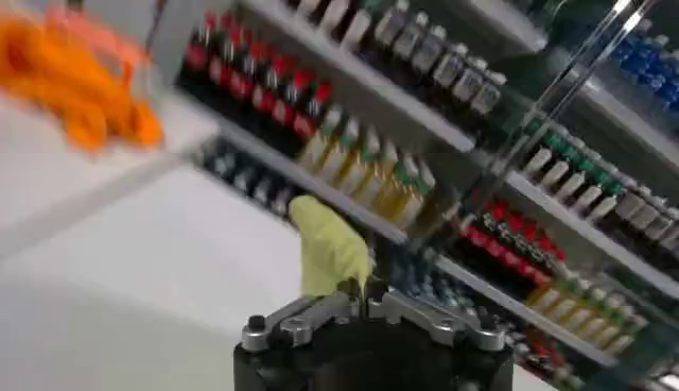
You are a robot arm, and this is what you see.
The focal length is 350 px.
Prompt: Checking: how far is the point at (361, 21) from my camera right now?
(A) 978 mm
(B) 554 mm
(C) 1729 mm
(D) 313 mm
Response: (A) 978 mm

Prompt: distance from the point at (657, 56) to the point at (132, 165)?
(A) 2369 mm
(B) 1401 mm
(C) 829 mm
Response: (B) 1401 mm

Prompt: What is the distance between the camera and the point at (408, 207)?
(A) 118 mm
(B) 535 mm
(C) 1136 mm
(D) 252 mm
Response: (C) 1136 mm

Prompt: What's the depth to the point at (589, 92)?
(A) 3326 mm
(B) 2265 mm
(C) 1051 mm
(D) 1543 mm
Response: (C) 1051 mm

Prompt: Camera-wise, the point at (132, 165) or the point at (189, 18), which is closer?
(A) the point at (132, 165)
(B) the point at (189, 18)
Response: (A) the point at (132, 165)

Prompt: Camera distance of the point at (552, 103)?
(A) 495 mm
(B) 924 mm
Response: (B) 924 mm

